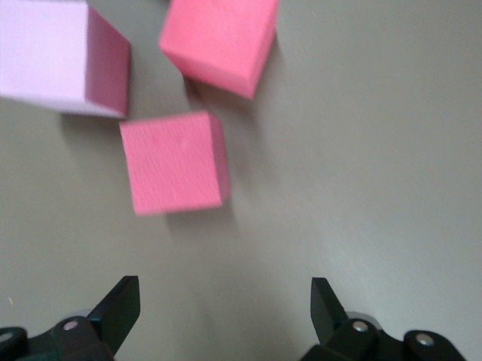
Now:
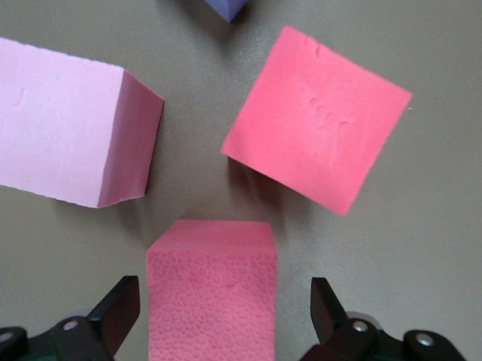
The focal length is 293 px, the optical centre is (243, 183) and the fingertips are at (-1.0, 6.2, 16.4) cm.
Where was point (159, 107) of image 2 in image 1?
[126, 47]
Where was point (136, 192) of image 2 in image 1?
[118, 109]
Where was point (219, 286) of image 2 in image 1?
[172, 142]
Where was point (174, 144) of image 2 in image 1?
[143, 76]
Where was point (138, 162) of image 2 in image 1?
[114, 82]
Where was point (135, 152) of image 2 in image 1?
[109, 73]
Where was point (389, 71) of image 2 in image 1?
out of view
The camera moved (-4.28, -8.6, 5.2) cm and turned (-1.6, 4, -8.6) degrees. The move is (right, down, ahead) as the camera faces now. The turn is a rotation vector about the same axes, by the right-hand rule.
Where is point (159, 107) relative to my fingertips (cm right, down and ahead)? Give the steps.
Match in image 1: (126, 47)
Lens distortion: small
Corrected for the turn = (126, 47) rotated by (1.6, -4, 8.6) degrees = (123, 14)
Disparity in y = 14 - 107 = -93 px
Pixels from centre = 14 - 183 = -169 px
Depth = (focal length × move down - pixels from centre × move ahead) / disparity = (293 × (-8.6) - (-169) × 5.2) / (-93) = (-2519.8 - (-878.8)) / (-93) = -1641 / (-93) = 17.6 cm
Right of the camera = (x - centre x) × depth / focal length = (159 - 243) × 17.6 / 293 = -5.0 cm
Down from the camera = (y - centre y) × depth / focal length = (107 - 183) × 17.6 / 293 = -4.6 cm
Offset = (right, down, depth) - fingertips = (-5.0, -4.6, 17.6) - (-1.0, 6.2, 16.4) = (-4.0, -10.8, 1.2) cm
Is that point where the fingertips would close? no
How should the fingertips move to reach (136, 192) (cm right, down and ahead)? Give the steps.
Match in image 1: (118, 109)
Lens distortion: small
Corrected for the turn = (118, 109) rotated by (1.6, -4, 8.6) degrees = (106, 78)
Disparity in y = 78 - 192 = -114 px
Pixels from centre = 78 - 183 = -105 px
Depth = (focal length × move down - pixels from centre × move ahead) / disparity = (293 × (-8.6) - (-105) × 5.2) / (-114) = (-2519.8 - (-546)) / (-114) = -1973.8 / (-114) = 17.3 cm
Right of the camera = (x - centre x) × depth / focal length = (136 - 243) × 17.3 / 293 = -6.3 cm
Down from the camera = (y - centre y) × depth / focal length = (192 - 183) × 17.3 / 293 = 0.5 cm
Offset = (right, down, depth) - fingertips = (-6.3, 0.5, 17.3) - (-1.0, 6.2, 16.4) = (-5.3, -5.7, 0.9) cm
Is that point where the fingertips would close? no
